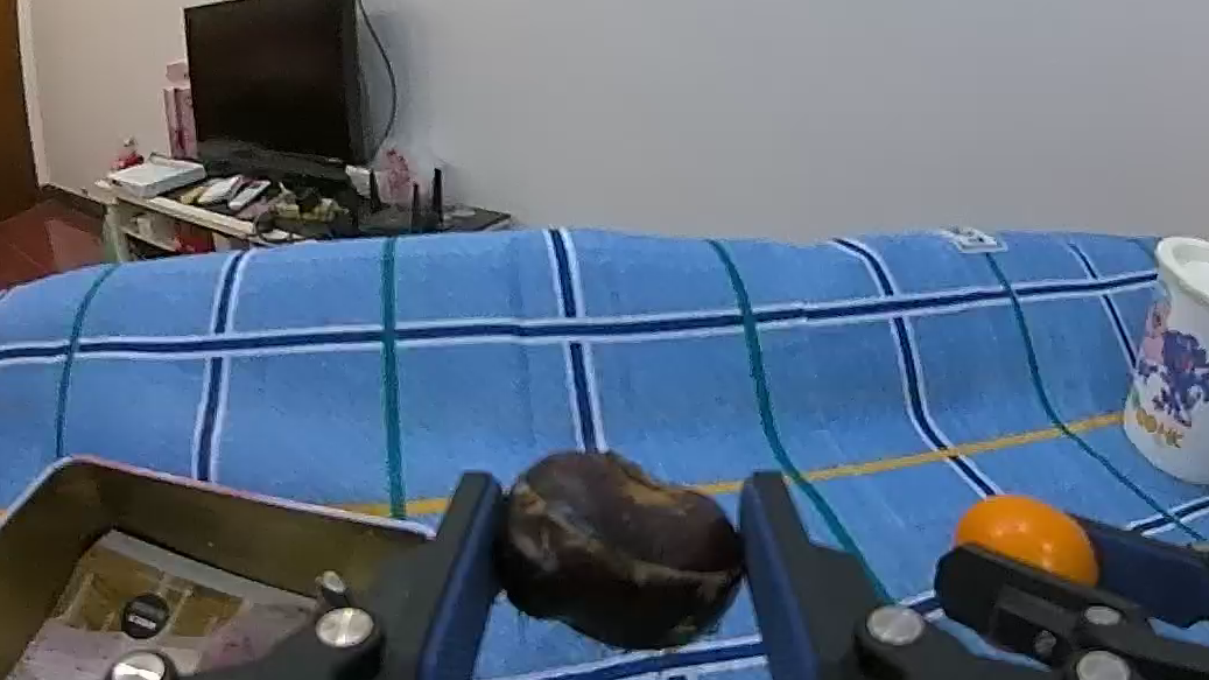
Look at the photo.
The dark brown fruit at (621, 546), as compared with the open metal tin at (198, 517), is found further to the right in the image.
the depth move for the open metal tin at (198, 517) to reach the dark brown fruit at (621, 546), relative to the camera, is closer
